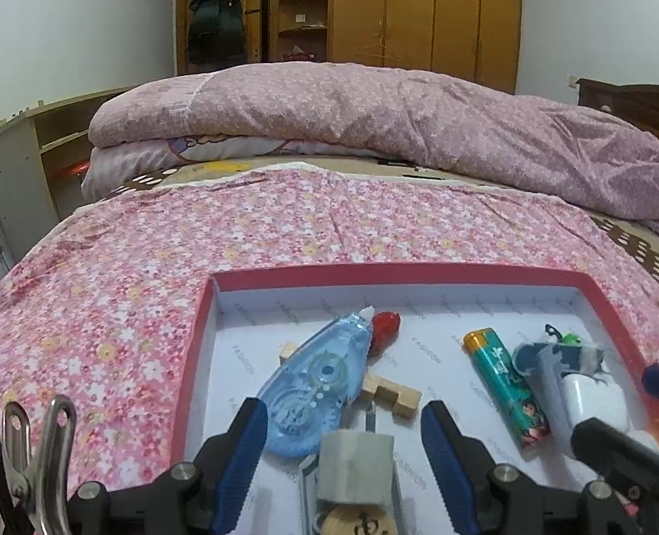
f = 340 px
distance to the spot at (221, 234) minus distance to the spot at (298, 291)	11.5 cm
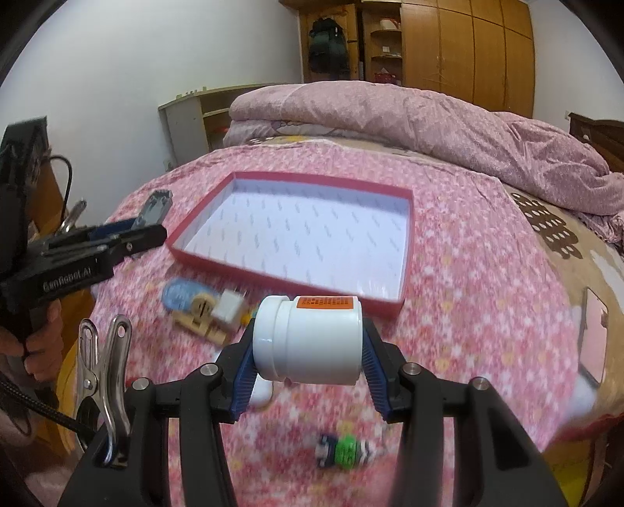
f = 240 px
distance to the spot at (125, 195) minus distance to the spot at (453, 298)	94.0 cm
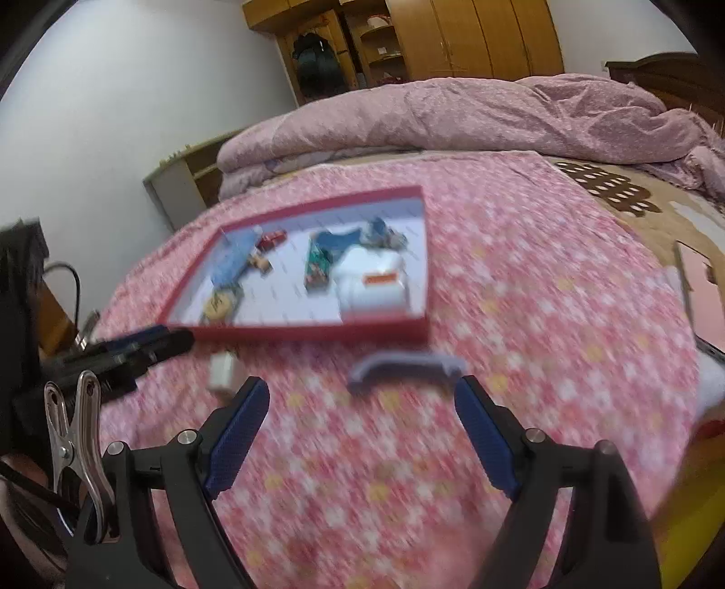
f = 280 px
distance to the spot at (539, 115) minus distance to the spot at (349, 195)	14.3 cm
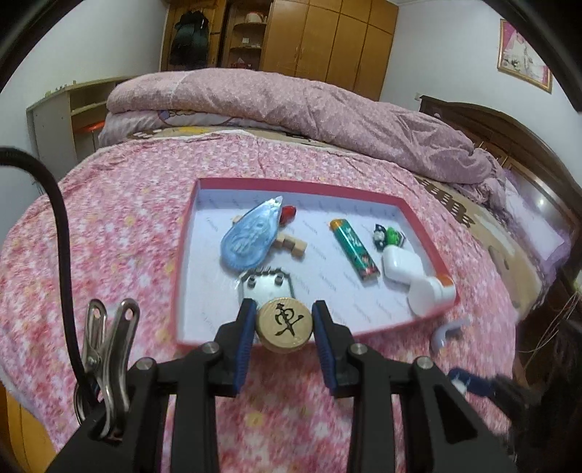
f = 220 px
distance to the spot at (437, 125) minus distance to the spot at (264, 225)	38.6 cm
